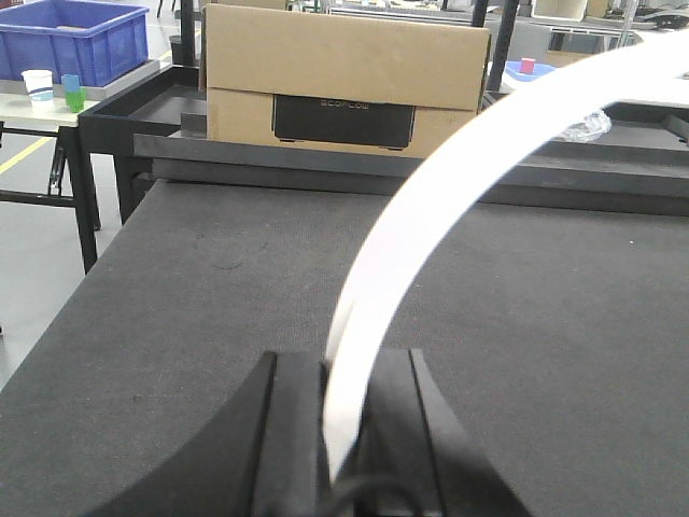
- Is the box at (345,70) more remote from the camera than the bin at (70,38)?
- Nope
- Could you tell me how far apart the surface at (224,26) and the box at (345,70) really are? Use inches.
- Approximately 8 in
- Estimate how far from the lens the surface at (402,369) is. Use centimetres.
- Approximately 10 cm
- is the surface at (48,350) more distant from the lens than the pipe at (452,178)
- Yep
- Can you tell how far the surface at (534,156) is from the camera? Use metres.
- Approximately 1.12 m
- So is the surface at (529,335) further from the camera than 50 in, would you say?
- Nope
